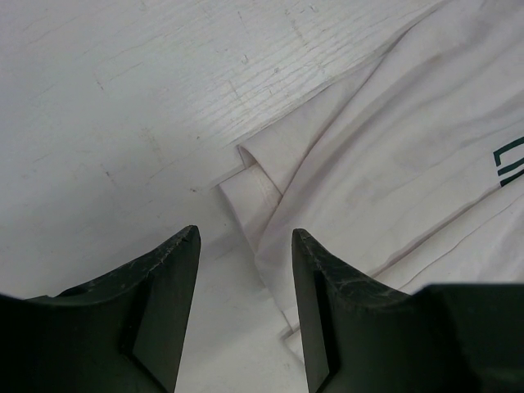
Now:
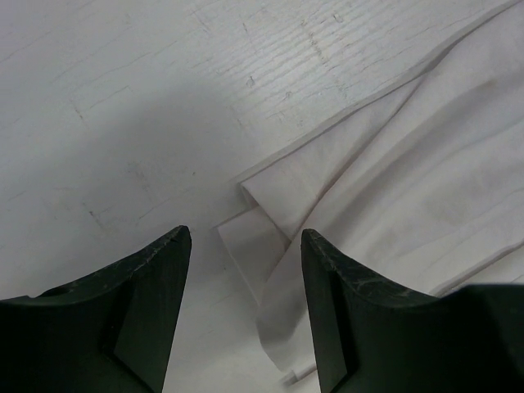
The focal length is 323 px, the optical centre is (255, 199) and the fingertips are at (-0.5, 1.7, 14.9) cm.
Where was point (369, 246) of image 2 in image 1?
[348, 190]
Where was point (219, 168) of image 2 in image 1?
[221, 131]
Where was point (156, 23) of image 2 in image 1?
[167, 10]
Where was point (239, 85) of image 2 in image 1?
[235, 62]
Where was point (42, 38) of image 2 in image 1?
[71, 22]
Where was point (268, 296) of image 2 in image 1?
[263, 244]
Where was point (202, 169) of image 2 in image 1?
[205, 133]
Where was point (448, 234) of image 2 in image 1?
[414, 179]
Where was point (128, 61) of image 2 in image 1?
[142, 42]
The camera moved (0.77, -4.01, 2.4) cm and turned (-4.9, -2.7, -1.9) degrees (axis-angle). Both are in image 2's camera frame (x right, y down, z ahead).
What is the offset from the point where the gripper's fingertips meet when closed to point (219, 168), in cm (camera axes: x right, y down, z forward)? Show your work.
Same point in image 1: (221, 131)
Lens distortion: small
Corrected for the turn = (221, 131) rotated by (4.9, 2.7, 1.9) degrees = (239, 101)
Shift in y = 101 - 168 = -67 px
Pixels from centre = 101 - 199 = -98 px
Depth = (focal length × move down - pixels from centre × move ahead) / shift = (323 × (-4.01) - (-98) × 2.4) / (-67) = (-1295.23 - (-235.2)) / (-67) = -1060.03 / (-67) = 15.8 cm
Right of the camera = (x - centre x) × depth / focal length = (219 - 255) × 15.8 / 323 = -1.8 cm
Down from the camera = (y - centre y) × depth / focal length = (168 - 199) × 15.8 / 323 = -1.5 cm
From the fingertips = (right, down, depth) - fingertips = (-1.8, -1.5, 15.8) - (-0.5, 1.7, 14.9) = (-1.3, -3.2, 0.9) cm
Between the fingers? no
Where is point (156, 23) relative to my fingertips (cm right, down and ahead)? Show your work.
Same point in image 1: (167, 10)
Lens distortion: small
Corrected for the turn = (167, 10) rotated by (4.9, 2.7, 1.9) degrees = (186, -29)
Shift in y = -29 - 23 = -52 px
Pixels from centre = -29 - 199 = -228 px
Depth = (focal length × move down - pixels from centre × move ahead) / shift = (323 × (-4.01) - (-228) × 2.4) / (-52) = (-1295.23 - (-547.2)) / (-52) = -748.03 / (-52) = 14.4 cm
Right of the camera = (x - centre x) × depth / focal length = (156 - 255) × 14.4 / 323 = -4.4 cm
Down from the camera = (y - centre y) × depth / focal length = (23 - 199) × 14.4 / 323 = -7.8 cm
From the fingertips = (right, down, depth) - fingertips = (-4.4, -7.8, 14.4) - (-0.5, 1.7, 14.9) = (-3.9, -9.5, -0.5) cm
Between the fingers? no
